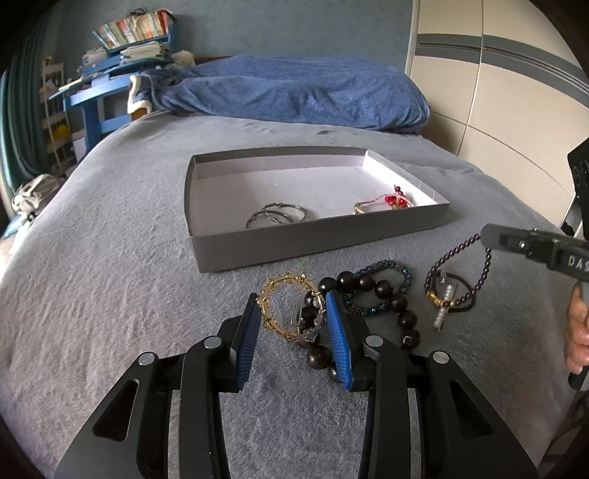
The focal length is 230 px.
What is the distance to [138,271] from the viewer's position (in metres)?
0.155

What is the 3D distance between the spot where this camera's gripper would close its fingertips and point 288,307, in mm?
22

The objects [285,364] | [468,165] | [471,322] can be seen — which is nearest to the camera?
[285,364]

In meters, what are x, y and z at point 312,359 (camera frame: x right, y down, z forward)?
(0.010, 0.064, 0.113)

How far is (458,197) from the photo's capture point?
0.364 m

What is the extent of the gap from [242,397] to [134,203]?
25.4 centimetres

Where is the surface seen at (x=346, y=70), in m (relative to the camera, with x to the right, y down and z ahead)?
(0.263, -0.874, 0.880)

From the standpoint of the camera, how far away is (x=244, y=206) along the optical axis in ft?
0.790

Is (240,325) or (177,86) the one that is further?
(177,86)

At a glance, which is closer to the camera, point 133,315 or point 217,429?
point 217,429

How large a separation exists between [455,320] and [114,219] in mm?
356

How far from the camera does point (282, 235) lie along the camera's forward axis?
16.3 cm

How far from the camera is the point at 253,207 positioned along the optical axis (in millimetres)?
241

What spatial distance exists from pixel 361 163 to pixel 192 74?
41.83 inches

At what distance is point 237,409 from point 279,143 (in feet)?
1.558

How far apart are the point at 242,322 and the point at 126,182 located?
0.322m

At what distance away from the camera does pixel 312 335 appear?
0.410ft

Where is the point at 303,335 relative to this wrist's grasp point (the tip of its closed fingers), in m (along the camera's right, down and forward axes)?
(0.005, 0.019, -0.007)

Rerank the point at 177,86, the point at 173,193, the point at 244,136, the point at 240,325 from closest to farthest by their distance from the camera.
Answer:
the point at 240,325
the point at 173,193
the point at 244,136
the point at 177,86

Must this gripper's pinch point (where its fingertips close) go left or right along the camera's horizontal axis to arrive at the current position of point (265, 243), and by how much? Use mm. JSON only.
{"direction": "left", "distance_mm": 21}

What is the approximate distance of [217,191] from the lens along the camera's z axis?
26.3 cm

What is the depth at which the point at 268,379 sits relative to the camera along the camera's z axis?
0.109 metres

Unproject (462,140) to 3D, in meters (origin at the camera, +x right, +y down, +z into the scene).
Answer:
(1.158, -0.712, 1.126)

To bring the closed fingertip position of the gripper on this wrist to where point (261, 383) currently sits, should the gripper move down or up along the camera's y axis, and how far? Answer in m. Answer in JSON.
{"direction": "down", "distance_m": 0.041}

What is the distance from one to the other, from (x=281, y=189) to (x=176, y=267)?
164 millimetres

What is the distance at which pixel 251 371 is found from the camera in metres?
0.111

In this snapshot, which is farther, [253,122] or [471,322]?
[253,122]
